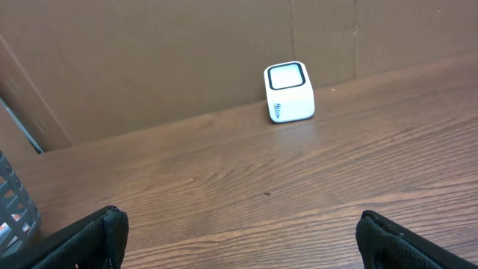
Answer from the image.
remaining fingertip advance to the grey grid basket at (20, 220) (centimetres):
14.9
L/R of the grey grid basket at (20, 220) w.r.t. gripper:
left
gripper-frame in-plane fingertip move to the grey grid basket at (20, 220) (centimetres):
left by 27.1, down by 15.4
